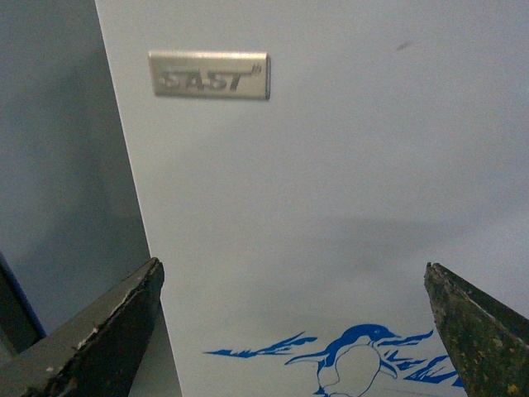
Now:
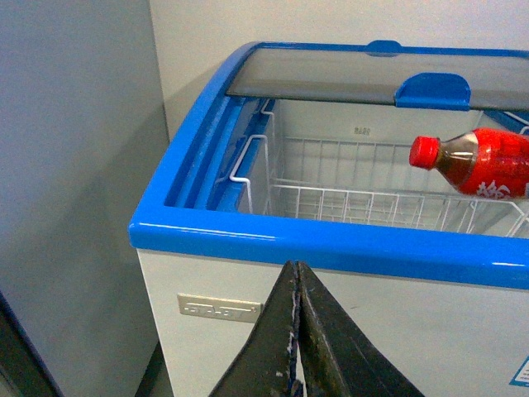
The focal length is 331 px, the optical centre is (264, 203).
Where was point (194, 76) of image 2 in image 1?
hidden
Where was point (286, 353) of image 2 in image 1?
on the gripper
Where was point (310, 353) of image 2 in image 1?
on the gripper
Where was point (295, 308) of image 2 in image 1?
on the gripper
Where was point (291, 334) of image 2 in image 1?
on the gripper
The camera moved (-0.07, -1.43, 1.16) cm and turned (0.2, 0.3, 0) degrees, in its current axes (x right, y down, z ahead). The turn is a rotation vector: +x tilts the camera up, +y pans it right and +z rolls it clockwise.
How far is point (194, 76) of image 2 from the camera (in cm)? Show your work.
Same point in image 1: hidden, so can't triangulate
Estimated depth ≈ 74.2 cm
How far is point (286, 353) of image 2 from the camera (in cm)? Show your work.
Same point in image 1: it moves with the camera, so can't triangulate
Estimated depth ≈ 6.4 cm
